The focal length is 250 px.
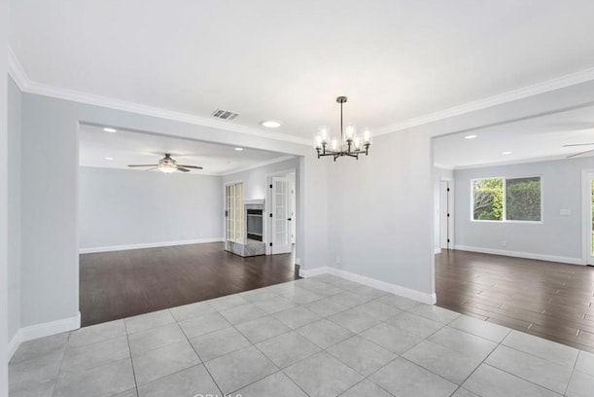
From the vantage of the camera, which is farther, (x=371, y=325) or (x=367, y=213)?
(x=367, y=213)

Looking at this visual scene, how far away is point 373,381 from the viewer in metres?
1.99

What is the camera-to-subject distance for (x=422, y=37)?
1.92 meters

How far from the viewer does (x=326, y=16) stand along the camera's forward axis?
5.60 feet

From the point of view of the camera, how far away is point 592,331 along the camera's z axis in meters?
2.80

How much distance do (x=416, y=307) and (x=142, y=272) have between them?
513 cm

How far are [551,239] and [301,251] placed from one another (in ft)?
20.8

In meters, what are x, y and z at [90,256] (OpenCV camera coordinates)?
(-5.54, 1.56, 6.79)

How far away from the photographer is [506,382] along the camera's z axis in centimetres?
199

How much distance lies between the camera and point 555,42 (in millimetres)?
1983

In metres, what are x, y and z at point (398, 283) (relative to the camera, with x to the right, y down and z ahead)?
(1.54, 1.29, 3.87)

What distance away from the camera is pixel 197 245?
8667 mm

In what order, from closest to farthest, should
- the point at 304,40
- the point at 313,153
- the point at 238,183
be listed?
1. the point at 304,40
2. the point at 313,153
3. the point at 238,183

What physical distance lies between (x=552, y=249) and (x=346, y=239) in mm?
5596

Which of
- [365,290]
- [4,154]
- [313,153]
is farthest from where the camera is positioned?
[313,153]

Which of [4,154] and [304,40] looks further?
[304,40]

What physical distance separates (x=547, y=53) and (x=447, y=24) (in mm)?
1069

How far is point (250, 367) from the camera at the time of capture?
7.09 feet

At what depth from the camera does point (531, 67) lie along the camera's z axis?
2333mm

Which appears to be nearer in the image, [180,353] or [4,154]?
[4,154]

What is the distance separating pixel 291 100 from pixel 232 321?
2.71m

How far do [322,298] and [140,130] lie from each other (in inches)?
132

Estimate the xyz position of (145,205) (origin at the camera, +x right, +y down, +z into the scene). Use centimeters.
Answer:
(-493, 24, 823)
